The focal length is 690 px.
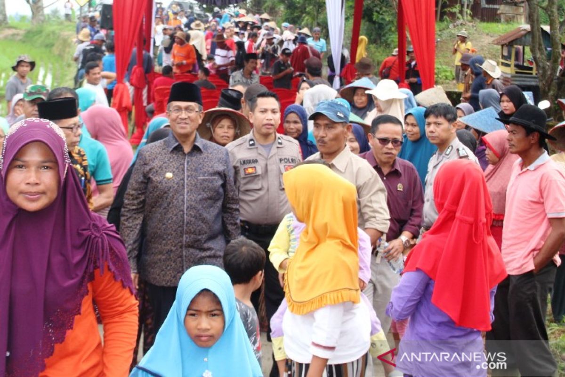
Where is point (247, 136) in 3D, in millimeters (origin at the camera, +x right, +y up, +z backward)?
(-254, 382, -5062)

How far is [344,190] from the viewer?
304 centimetres

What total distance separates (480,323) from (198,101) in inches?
87.2

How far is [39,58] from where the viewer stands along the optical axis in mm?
28609

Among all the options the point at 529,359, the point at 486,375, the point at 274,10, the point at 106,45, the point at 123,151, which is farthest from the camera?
the point at 274,10

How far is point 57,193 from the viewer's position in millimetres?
2420

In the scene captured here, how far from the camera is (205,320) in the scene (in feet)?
8.85

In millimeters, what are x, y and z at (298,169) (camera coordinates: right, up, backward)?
(72, 87, -3141)

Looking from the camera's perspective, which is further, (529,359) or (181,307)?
(529,359)

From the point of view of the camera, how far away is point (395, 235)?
4.86m

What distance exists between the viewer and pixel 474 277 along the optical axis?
3268 millimetres

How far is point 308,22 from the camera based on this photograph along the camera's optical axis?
2466cm

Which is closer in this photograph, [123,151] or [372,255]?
[372,255]

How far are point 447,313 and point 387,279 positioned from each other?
139 cm

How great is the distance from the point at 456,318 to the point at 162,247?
1832mm

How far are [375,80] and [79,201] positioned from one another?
8.05 meters

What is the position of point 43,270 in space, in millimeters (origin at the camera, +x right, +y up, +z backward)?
(-825, -282, -2375)

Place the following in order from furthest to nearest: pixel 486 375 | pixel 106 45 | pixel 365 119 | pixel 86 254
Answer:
pixel 106 45, pixel 365 119, pixel 486 375, pixel 86 254

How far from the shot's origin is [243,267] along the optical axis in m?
3.69

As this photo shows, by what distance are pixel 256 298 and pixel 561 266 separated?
2.46m

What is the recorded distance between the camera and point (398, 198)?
15.9 feet

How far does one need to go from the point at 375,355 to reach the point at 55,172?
2157 mm

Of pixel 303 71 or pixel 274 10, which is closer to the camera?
pixel 303 71
